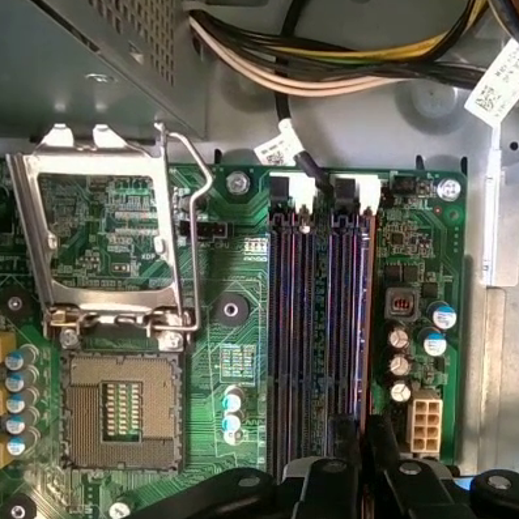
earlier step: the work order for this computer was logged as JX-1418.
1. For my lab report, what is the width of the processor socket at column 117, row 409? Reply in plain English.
Just about 1.6 in.
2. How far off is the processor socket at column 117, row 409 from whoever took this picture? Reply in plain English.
Maybe 7.1 in.
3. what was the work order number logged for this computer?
it was JX-1418
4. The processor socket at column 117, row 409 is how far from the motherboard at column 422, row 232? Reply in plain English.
The distance is about 4.9 in.
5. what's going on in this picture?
a black gripper is reaching in over a green circuit board inside a metal computer case, with memory slots and some cables in view.
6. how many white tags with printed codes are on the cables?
there are two white tags.
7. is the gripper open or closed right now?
it looks closed, or very nearly so.
